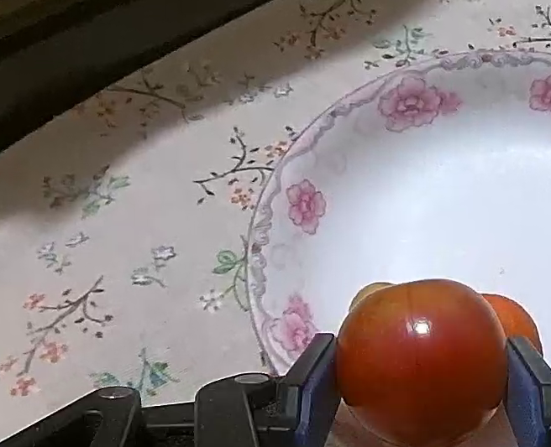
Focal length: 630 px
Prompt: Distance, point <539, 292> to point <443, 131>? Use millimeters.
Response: 82

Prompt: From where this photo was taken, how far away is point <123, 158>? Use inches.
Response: 12.1

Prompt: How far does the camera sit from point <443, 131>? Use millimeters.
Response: 252

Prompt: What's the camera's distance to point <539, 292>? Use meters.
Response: 0.206

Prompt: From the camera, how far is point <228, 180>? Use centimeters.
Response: 28.3

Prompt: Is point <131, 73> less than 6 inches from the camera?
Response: no

